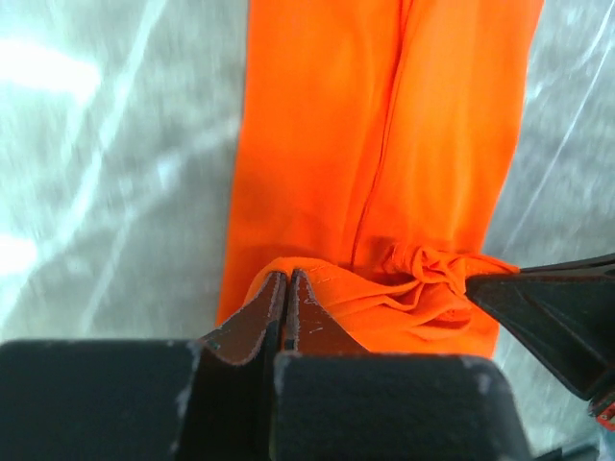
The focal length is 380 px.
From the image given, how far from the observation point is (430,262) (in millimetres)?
228

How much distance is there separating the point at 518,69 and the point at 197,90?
0.21 meters

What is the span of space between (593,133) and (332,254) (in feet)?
0.91

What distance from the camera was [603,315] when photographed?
179 millimetres

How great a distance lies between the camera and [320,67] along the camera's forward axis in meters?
0.19

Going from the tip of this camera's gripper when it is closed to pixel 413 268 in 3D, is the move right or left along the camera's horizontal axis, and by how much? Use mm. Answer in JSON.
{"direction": "right", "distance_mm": 70}

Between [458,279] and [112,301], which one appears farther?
[458,279]

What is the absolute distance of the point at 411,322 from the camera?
0.705 ft

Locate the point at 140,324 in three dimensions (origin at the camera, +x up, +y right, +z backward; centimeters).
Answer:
(-4.4, -7.9, -18.0)

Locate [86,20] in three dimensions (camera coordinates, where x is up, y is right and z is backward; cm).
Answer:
(8.2, -8.4, -14.3)

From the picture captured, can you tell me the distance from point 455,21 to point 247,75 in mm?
135

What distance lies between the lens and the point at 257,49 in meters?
0.17

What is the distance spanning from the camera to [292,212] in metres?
0.20

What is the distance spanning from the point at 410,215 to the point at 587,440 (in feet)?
1.56

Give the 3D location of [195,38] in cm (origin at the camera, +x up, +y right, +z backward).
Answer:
(8.4, -4.8, -16.2)

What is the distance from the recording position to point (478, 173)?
25.7 centimetres

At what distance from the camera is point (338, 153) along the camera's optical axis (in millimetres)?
202

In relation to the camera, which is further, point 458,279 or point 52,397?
point 458,279

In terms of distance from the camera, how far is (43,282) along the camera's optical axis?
0.16 metres

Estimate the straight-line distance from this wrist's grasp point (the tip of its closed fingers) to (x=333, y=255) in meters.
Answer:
0.07

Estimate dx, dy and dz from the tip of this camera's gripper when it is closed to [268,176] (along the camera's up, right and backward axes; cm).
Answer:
(4.6, -1.3, -3.9)

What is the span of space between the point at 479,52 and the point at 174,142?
19.6 centimetres

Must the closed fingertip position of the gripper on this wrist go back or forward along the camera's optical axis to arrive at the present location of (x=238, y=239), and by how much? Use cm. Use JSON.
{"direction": "forward", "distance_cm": 3.9}

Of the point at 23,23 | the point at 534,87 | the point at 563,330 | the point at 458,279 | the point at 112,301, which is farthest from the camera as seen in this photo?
the point at 534,87

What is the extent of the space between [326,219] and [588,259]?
0.463 ft

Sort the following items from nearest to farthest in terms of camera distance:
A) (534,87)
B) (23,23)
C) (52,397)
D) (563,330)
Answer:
(52,397), (23,23), (563,330), (534,87)

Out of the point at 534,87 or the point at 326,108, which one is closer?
the point at 326,108
